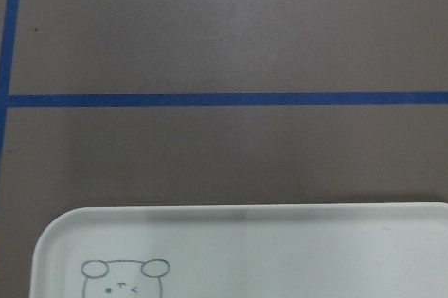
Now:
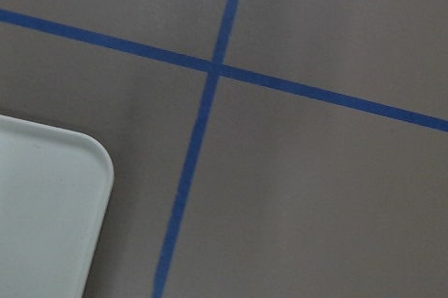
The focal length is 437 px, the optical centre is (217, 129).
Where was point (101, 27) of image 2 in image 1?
[405, 86]
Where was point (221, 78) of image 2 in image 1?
out of view
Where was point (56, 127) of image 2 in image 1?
[398, 202]
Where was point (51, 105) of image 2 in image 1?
[385, 180]
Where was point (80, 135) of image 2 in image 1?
[434, 205]
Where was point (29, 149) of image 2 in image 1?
[382, 233]
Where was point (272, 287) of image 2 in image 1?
out of view
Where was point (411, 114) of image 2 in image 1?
out of view
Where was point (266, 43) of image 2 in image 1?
out of view
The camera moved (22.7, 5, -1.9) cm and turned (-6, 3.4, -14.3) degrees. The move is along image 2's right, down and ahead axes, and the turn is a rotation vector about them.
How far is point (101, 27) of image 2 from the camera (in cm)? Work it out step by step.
Match in image 1: (405, 86)
Lens distortion: small
With the camera's turn undone = (405, 86) rotated by (6, -3.4, 14.3) degrees = (387, 86)
Shift in x = 387 - 101 = 286 px
Pixels from centre = 387 - 217 = 170 px
Depth = (focal length * move right - pixels from centre * move ahead) / shift = (437 * 22.7 - 170 * (-1.9)) / 286 = (9919.9 - (-323)) / 286 = 10242.9 / 286 = 35.8 cm
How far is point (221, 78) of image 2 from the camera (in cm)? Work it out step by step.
Match in image 1: out of view, so can't triangulate
Estimated depth: about 36.6 cm
